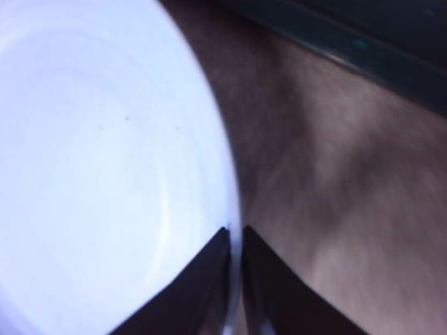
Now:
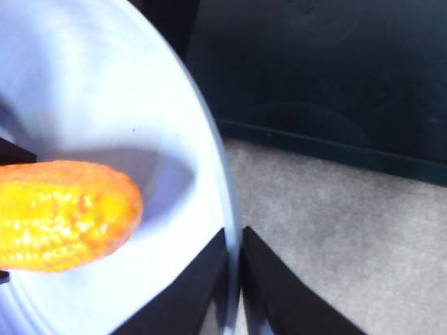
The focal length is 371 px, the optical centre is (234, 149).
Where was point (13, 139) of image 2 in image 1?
out of view
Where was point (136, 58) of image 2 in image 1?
out of view
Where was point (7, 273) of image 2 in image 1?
out of view
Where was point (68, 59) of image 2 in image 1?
out of view
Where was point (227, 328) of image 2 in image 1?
moved
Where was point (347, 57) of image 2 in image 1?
out of view
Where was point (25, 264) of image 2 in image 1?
out of view
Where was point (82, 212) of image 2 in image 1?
out of view
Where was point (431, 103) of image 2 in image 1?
out of view
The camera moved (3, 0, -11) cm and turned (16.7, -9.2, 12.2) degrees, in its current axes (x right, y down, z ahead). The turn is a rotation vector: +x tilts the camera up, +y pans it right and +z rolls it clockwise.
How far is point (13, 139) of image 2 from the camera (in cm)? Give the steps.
Match in image 1: out of view, so can't triangulate
Estimated depth ~ 18.8 cm
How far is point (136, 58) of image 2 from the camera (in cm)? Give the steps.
Match in image 1: out of view, so can't triangulate
Estimated depth ~ 14.3 cm
